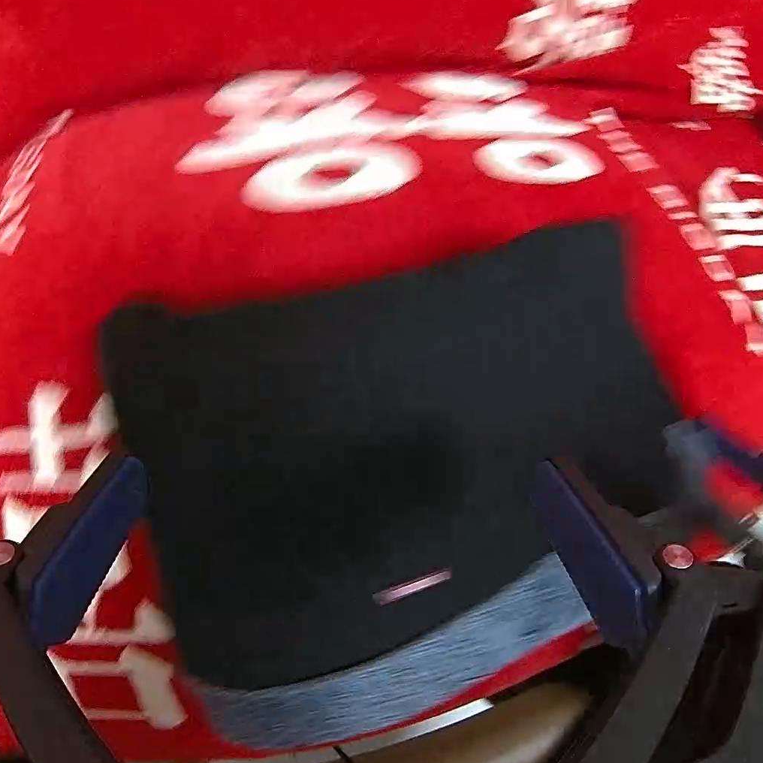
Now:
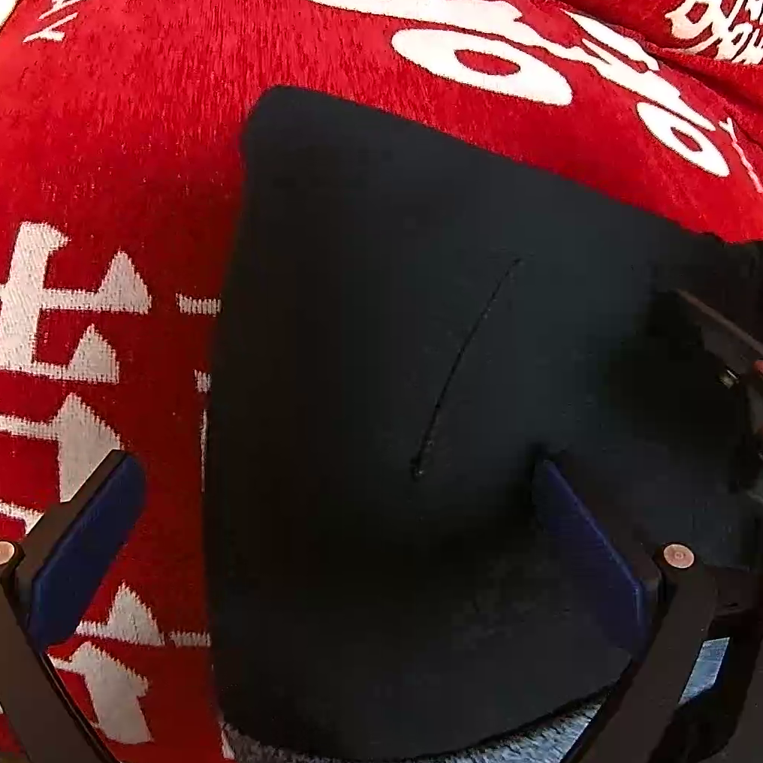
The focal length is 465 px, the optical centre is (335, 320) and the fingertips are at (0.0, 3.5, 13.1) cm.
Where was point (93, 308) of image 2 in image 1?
[94, 436]
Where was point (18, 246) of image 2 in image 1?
[36, 401]
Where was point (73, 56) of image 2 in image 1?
[31, 254]
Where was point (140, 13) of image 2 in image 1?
[69, 208]
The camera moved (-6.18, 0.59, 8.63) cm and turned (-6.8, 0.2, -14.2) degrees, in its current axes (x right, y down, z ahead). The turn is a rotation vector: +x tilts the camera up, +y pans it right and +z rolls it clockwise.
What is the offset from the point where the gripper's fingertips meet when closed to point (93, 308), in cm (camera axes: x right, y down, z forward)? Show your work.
In image 1: (94, 436)
Lens distortion: too large to triangulate
Depth by eye ~ 14.3 cm
Right of the camera ~ -8.3 cm
Down from the camera ~ -0.4 cm
From the fingertips = (right, down, depth) - fingertips = (-8.3, -0.4, 14.3) - (0.0, 3.5, 13.1) = (-8.3, -3.9, 1.2) cm
Between the fingers? no
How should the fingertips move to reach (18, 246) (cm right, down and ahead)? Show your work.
In image 1: (36, 401)
Lens distortion: too large to triangulate
Depth by eye ~ 14.5 cm
Right of the camera ~ -12.1 cm
Down from the camera ~ -2.8 cm
From the fingertips = (right, down, depth) - fingertips = (-12.1, -2.8, 14.5) - (0.0, 3.5, 13.1) = (-12.1, -6.3, 1.4) cm
Between the fingers? no
